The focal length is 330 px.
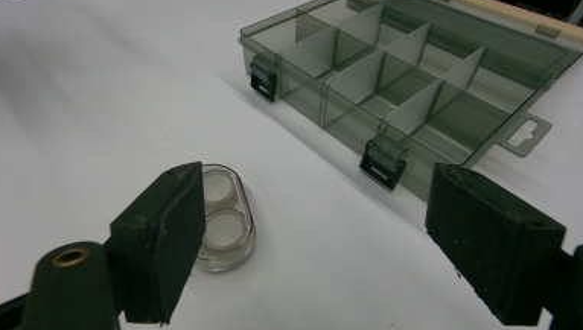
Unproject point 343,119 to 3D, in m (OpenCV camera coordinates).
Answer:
(0.035, -0.031, 0.224)

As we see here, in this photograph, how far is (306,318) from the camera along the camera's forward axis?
0.16m

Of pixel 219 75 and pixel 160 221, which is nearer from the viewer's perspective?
pixel 160 221

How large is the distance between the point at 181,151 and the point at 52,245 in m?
0.09

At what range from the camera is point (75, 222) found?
0.641 ft

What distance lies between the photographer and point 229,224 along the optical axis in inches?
6.95

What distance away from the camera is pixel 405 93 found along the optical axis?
255 millimetres

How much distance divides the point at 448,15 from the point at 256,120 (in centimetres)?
26.0

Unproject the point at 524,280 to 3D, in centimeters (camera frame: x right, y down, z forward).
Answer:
(4.8, 2.4, 6.8)

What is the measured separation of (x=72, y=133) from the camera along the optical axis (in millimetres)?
245

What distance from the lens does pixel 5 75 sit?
0.954 ft

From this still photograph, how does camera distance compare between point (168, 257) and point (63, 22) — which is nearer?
point (168, 257)

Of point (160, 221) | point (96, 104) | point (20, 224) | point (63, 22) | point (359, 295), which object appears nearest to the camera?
point (160, 221)

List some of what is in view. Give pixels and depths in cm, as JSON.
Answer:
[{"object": "case", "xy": [224, 224], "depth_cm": 17.7}, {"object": "box", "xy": [399, 72], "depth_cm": 24.9}]

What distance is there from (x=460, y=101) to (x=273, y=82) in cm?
13.3

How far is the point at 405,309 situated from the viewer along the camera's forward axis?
0.17 m

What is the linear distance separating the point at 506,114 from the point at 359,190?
10.4cm

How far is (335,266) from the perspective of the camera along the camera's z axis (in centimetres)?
18.0
